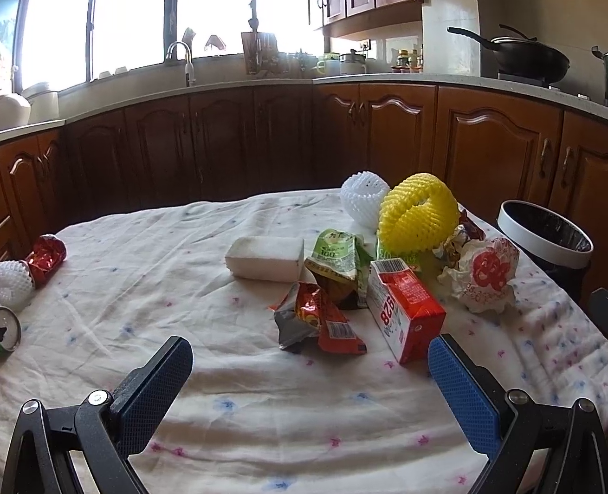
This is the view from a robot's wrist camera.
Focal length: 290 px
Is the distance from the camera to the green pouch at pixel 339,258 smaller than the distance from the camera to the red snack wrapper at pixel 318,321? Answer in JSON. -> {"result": false}
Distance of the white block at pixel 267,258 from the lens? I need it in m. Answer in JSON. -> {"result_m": 0.285}
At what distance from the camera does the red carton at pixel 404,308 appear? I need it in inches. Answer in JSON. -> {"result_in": 7.6}
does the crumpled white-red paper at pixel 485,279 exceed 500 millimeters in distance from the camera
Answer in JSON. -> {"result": false}
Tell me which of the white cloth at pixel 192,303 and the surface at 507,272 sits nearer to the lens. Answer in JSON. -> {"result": "surface at 507,272"}
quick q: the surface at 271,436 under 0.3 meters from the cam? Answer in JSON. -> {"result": true}
